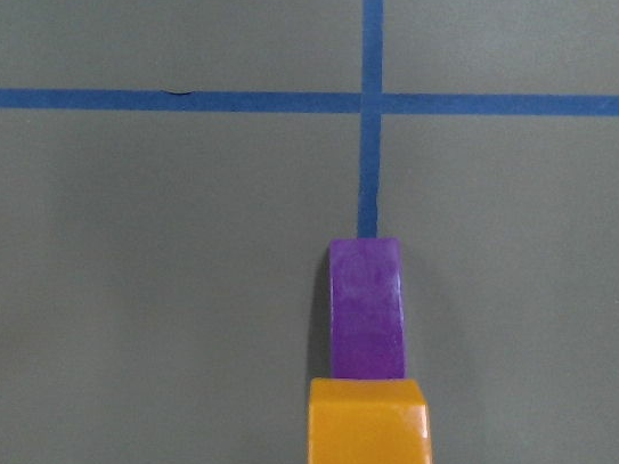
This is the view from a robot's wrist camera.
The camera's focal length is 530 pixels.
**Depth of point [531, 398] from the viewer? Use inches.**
9.7 inches

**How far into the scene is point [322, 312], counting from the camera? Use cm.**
25.7 centimetres

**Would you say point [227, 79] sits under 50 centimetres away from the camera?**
yes

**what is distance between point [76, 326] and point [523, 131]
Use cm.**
24.0 centimetres

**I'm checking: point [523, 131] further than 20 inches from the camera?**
no

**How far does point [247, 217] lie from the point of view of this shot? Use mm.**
261 millimetres

